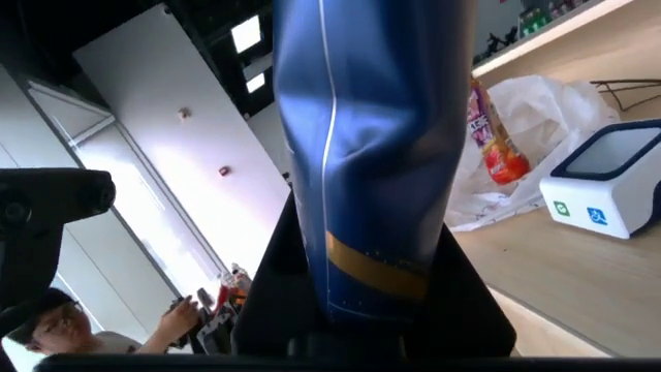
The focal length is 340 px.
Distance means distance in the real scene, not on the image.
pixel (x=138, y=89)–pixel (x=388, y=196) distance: 361 cm
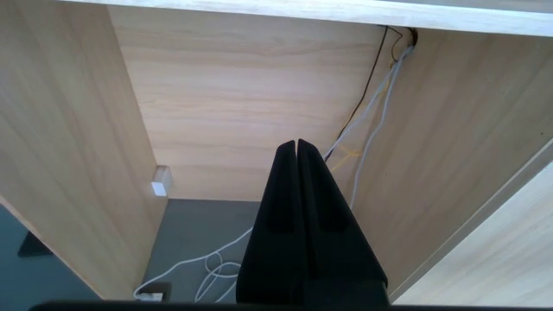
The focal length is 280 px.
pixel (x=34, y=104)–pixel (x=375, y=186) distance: 81 cm
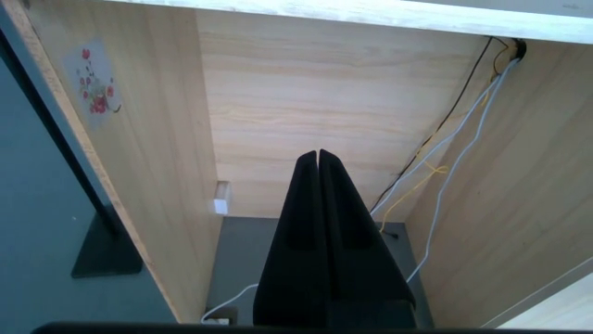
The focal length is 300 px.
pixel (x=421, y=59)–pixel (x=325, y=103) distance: 25 cm
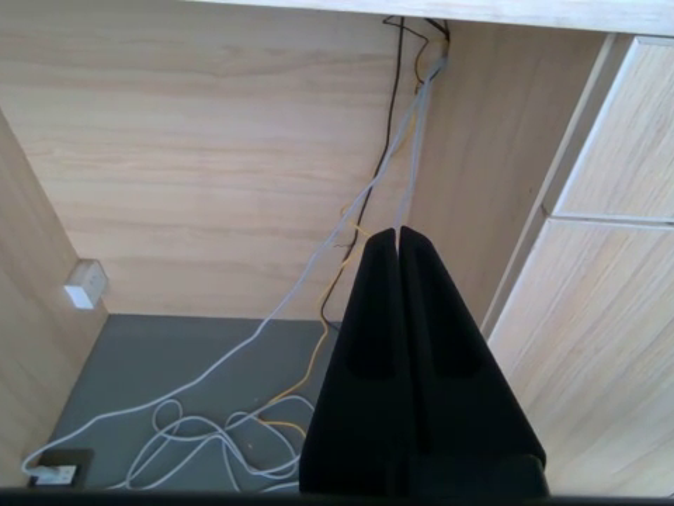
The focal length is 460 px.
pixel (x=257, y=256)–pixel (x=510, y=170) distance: 72 cm
